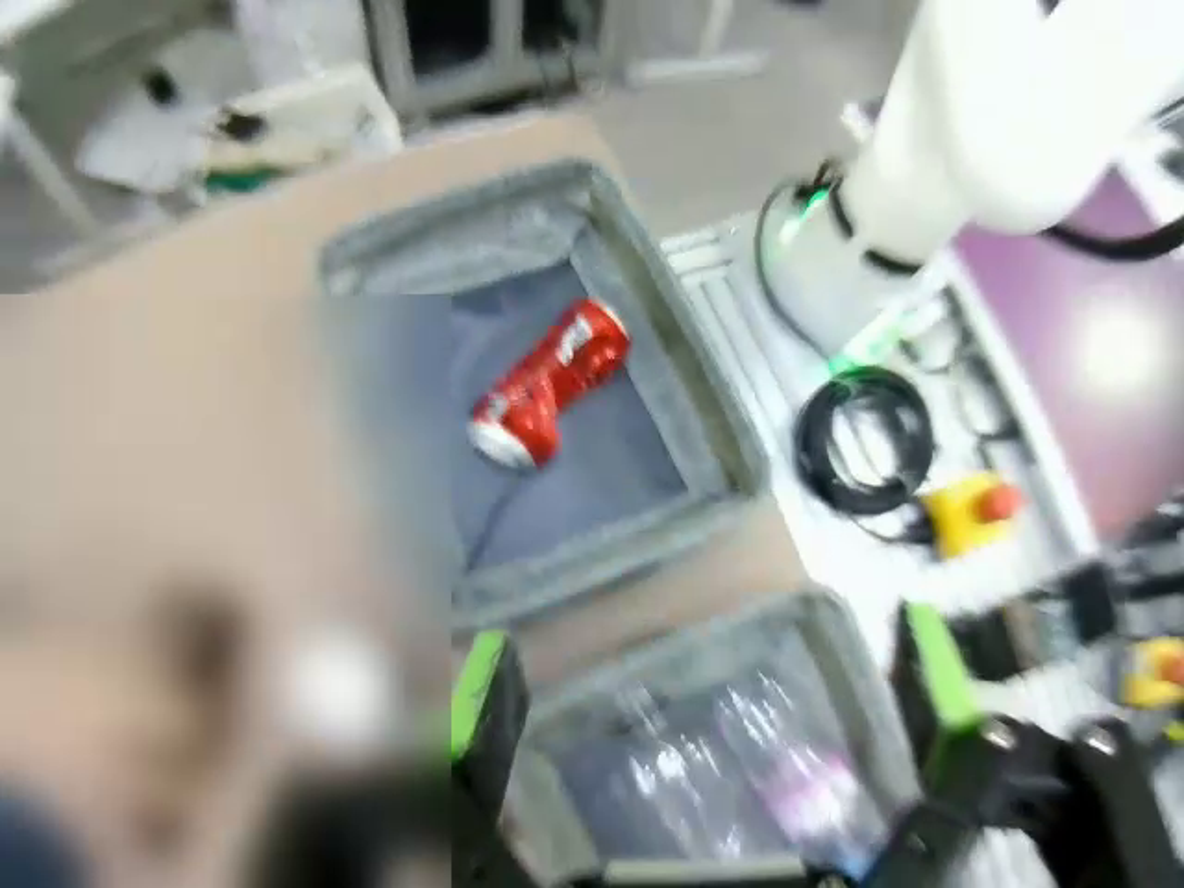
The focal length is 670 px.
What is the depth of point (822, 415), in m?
0.625
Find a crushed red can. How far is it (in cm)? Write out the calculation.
Location: (581, 350)
Edge pixels: (489, 456), (618, 321)
Size in pixels = sqrt((618 - 489)^2 + (456 - 321)^2) = 187 px
Real size: about 12.3 cm
Depth = focal length * real size / size in pixels = 670 * 12.3 / 187 = 44.1 cm
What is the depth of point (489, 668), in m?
0.120
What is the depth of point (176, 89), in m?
1.416
